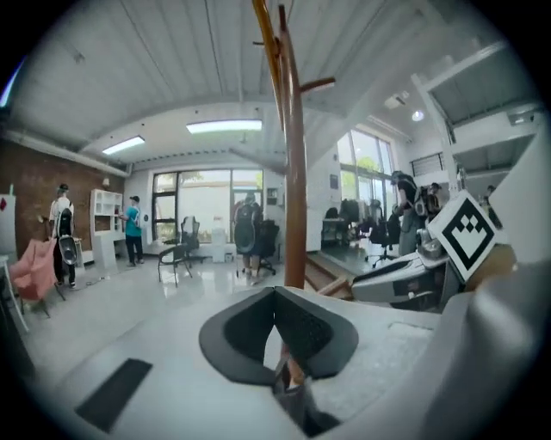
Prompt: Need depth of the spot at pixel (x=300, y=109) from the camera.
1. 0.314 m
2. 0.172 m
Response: 2. 0.172 m

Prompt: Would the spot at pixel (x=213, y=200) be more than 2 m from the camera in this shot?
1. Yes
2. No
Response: 1. Yes

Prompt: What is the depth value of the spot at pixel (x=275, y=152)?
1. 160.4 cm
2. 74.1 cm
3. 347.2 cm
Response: 3. 347.2 cm

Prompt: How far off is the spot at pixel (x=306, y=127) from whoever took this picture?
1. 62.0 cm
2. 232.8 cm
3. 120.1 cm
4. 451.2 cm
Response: 2. 232.8 cm

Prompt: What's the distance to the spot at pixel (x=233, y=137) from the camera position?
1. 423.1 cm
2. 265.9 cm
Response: 2. 265.9 cm

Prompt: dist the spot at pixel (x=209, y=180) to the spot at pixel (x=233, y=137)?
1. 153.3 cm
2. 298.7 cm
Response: 1. 153.3 cm

